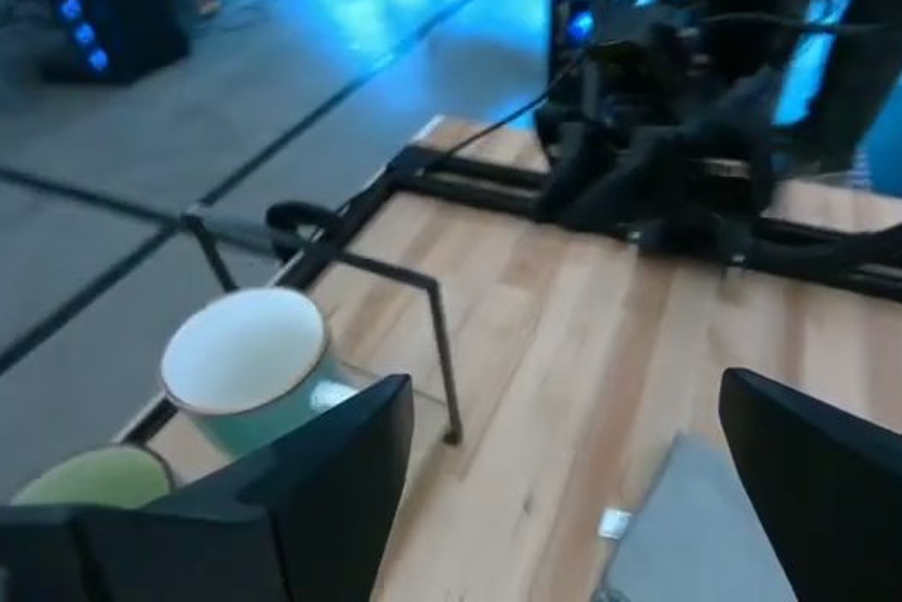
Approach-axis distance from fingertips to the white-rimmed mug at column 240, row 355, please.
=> approx. 199 millimeters
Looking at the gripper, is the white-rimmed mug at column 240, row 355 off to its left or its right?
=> left
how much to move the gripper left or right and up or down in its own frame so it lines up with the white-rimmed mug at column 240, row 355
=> left 172 millimeters, down 88 millimeters
